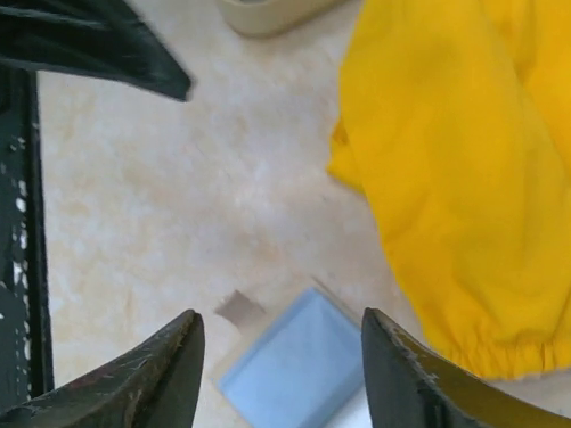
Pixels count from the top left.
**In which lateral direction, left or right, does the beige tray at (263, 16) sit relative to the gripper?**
In the photo, the beige tray is found to the left of the gripper.

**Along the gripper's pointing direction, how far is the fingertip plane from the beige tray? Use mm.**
Looking down the gripper's axis, the fingertips are behind the beige tray by 328mm.

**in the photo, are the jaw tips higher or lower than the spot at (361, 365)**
The jaw tips are higher in the photo.

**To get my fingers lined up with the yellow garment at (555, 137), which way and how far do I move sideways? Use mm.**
The left/right gap between the gripper fingers and the yellow garment measures 184mm right.

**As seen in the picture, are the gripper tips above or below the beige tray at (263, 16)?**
The gripper tips appear below the beige tray at (263, 16) in the picture.

